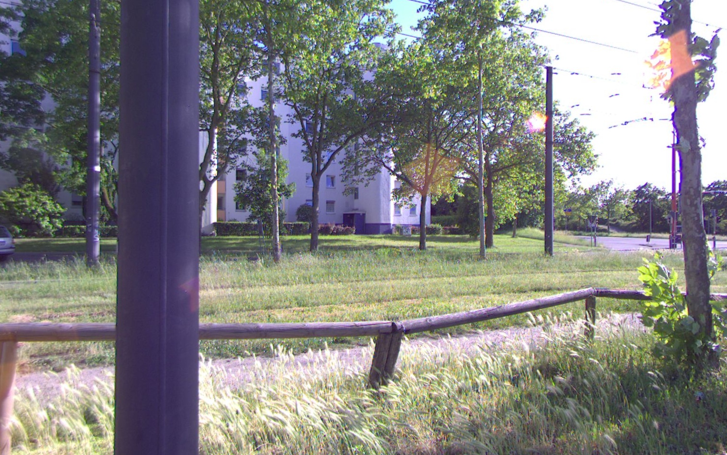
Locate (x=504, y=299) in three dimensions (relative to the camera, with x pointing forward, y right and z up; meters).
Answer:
(8.56, 2.51, -1.24)

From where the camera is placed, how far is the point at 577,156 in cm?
3182

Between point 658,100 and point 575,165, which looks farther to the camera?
point 575,165

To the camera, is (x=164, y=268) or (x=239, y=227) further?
(x=239, y=227)

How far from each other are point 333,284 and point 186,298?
310 centimetres

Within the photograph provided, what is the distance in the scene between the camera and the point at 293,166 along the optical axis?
50.0m

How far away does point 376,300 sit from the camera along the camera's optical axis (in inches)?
335

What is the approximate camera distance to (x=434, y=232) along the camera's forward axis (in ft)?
159

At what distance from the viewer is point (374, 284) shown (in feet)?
31.5

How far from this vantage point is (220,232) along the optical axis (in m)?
36.3

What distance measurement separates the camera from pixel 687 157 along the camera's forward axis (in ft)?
14.6

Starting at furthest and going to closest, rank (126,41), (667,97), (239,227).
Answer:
(239,227)
(667,97)
(126,41)

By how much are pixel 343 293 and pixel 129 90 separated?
747 centimetres

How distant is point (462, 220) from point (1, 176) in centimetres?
4040

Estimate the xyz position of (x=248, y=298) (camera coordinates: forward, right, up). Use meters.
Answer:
(8.29, -2.05, -1.21)

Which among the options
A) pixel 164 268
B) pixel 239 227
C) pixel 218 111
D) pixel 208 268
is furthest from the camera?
pixel 239 227

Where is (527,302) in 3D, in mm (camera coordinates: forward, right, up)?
(8216, 2812, -1238)

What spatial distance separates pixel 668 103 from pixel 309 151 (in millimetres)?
21568

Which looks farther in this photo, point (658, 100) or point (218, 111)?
point (218, 111)

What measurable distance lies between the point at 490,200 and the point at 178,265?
1350 inches

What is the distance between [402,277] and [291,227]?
109 ft

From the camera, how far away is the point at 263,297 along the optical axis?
26.9ft

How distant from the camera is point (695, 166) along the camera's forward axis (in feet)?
14.5
